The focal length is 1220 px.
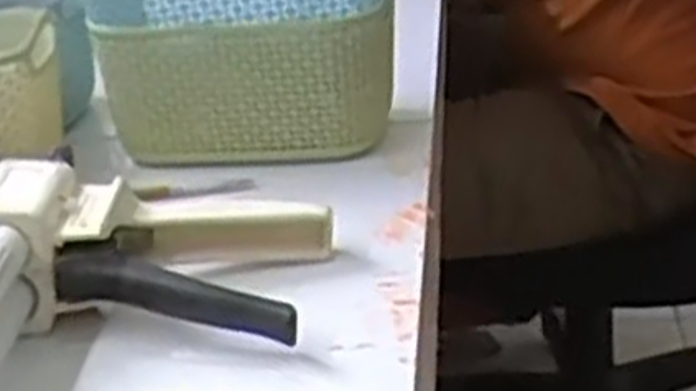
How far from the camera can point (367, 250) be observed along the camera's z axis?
56.6 cm

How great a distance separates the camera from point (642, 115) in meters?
1.337

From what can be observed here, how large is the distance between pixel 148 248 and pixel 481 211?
760 millimetres

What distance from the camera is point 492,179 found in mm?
1264

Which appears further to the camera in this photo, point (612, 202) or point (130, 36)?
point (612, 202)

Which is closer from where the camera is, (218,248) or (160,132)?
(218,248)

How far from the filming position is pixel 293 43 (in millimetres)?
637

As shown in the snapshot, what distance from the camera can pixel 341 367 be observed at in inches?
18.50

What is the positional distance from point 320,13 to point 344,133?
6.6cm

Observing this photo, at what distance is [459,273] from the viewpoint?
4.526 feet

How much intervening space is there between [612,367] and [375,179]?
1147 millimetres

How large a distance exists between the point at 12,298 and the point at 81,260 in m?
0.032

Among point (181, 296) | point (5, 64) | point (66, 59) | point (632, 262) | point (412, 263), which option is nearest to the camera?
point (181, 296)

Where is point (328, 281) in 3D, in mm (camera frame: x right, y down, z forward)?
(-8, 38, 538)

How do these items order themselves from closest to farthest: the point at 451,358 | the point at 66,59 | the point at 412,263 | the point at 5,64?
the point at 412,263, the point at 5,64, the point at 66,59, the point at 451,358

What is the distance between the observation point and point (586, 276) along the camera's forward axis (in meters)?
1.331

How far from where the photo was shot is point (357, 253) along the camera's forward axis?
0.566m

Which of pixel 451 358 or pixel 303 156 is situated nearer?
pixel 303 156

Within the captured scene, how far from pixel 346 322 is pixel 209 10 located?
0.215 m

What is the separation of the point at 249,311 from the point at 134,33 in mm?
219

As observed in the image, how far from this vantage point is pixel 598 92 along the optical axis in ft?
4.338

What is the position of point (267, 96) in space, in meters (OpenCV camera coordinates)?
(-0.043, -0.053, 0.654)

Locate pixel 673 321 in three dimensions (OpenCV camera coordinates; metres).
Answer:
(0.463, 0.179, 1.704)
